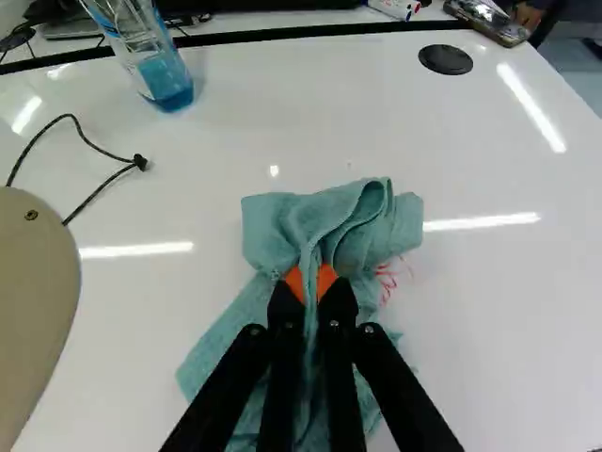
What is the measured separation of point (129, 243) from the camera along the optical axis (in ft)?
0.762

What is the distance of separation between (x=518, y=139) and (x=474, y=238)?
18.0 centimetres

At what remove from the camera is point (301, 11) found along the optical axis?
436 mm

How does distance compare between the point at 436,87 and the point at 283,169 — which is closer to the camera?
the point at 283,169

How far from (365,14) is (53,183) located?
586 millimetres

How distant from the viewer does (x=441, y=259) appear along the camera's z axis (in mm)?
224

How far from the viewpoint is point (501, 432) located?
0.535 feet

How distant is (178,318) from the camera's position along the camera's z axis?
20.0cm

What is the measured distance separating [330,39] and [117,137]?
38.5 cm

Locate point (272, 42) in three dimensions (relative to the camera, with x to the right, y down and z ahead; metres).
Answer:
(-0.066, -0.340, 0.396)

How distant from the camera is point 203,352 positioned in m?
0.179

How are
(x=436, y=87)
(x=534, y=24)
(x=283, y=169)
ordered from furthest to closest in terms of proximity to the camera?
(x=534, y=24) → (x=436, y=87) → (x=283, y=169)

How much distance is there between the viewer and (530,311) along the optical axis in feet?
0.661

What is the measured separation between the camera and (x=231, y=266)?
0.222m

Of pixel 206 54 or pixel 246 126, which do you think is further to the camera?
pixel 206 54

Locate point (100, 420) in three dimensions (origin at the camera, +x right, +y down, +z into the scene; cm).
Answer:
(-16.1, 14.3, 16.4)

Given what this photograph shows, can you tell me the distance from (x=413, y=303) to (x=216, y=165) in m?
0.267

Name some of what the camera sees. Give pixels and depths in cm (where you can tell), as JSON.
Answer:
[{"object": "tabletop", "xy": [498, 291], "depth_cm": 21.0}, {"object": "bunched towel", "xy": [273, 227]}, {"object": "thin black cord", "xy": [93, 192]}]
